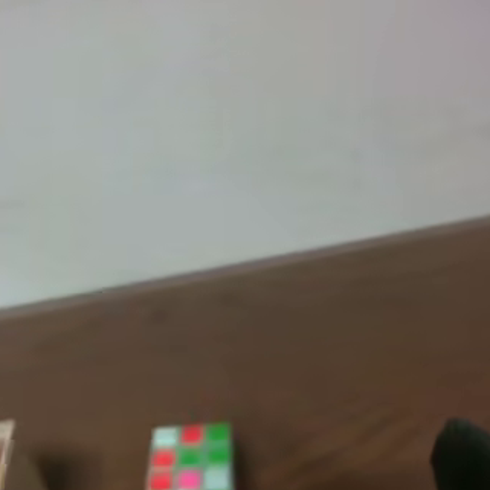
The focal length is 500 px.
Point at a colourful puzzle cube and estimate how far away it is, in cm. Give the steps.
Pixel: (191, 455)
Edge pixels: (147, 488), (233, 483)
Apparent size = √((233 - 147)² + (488 - 483)²) = 86 px
True size ≈ 5.6 cm
Depth = focal length × true size / apparent size = 500 × 5.6 / 86 = 32.6 cm
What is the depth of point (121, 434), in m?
0.44
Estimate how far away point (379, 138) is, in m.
0.61
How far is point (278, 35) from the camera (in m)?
0.54
